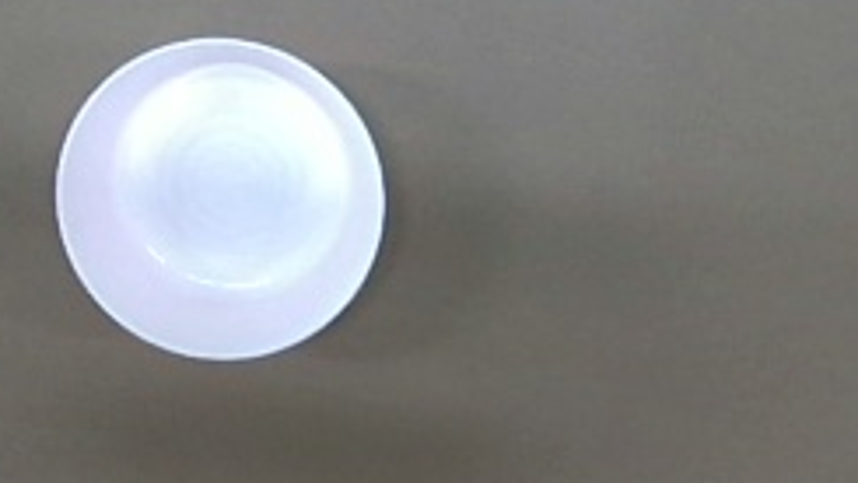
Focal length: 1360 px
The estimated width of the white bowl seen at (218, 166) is 5.0 in.
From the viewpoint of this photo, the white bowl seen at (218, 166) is 21.0 in away.
